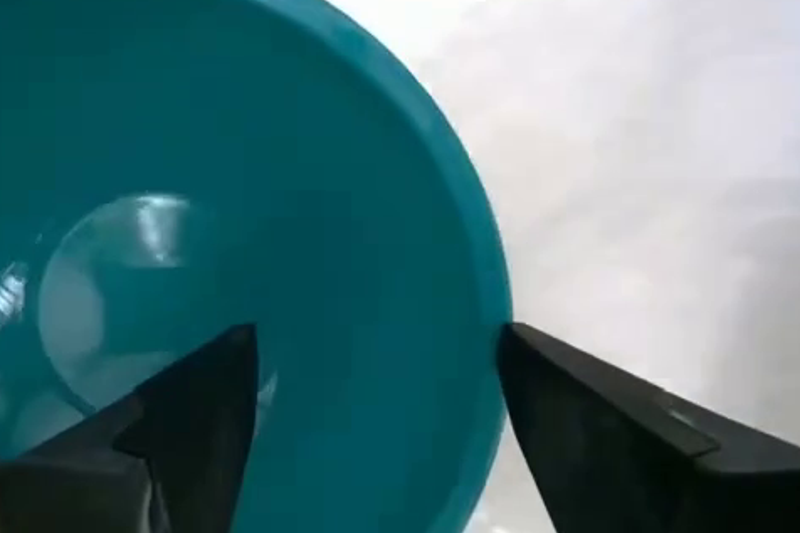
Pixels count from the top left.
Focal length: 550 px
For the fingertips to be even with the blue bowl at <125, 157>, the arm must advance 45 mm.
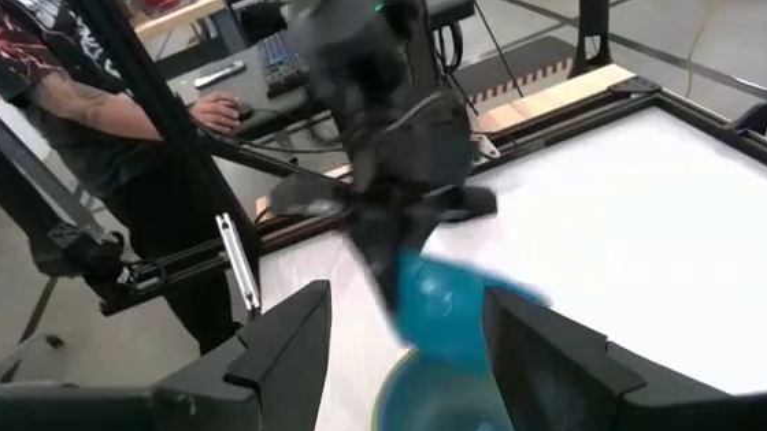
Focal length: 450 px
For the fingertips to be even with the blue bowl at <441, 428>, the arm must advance 229 mm.
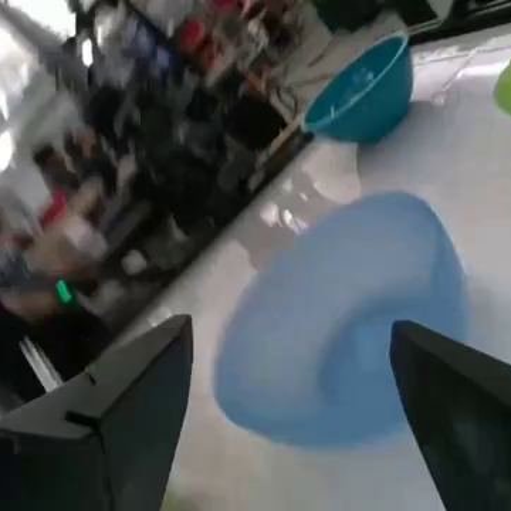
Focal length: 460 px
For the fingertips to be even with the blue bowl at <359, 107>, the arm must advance 418 mm.
